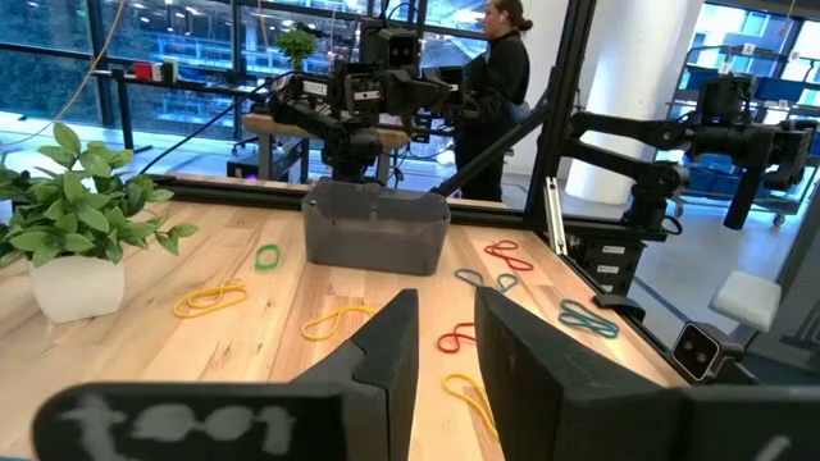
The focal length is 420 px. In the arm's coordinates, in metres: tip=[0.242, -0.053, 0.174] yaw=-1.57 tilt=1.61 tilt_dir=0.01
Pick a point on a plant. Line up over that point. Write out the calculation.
Plant: at (69, 222)
Where the gripper would land: below the image
Offset right in the image ≈ -0.272 m
Offset up in the image ≈ 0.209 m
Image right, in the arm's axes = (cos(yaw), sin(yaw)) = (cos(-1.57), sin(-1.57)) = (0.001, -1.000)
Image up, in the arm's axes = (-sin(yaw), cos(yaw)) = (1.000, 0.001)
Move = offset right * image right + offset up * image up = -0.272 * (0.001, -1.000) + 0.209 * (1.000, 0.001) = (0.209, 0.272) m
Target = tip + move = (0.242, -0.053) + (0.209, 0.272) = (0.451, 0.219) m
Distance to move = sqrt(0.209^2 + 0.272^2) = 0.343 m
Lined up before moving (within 0.02 m)? 0.343 >= 0.02, so no
